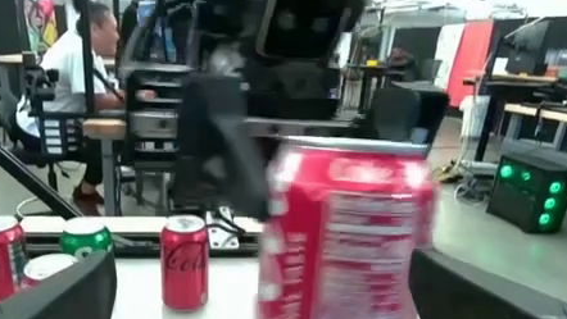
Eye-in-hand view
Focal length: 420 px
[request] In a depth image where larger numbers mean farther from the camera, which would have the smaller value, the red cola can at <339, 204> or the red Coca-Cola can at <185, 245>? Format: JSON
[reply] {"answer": "the red cola can"}
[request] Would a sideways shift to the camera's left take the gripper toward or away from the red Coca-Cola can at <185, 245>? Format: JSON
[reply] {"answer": "toward"}
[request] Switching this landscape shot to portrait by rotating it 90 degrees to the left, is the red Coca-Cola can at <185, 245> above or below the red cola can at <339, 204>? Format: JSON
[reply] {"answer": "below"}
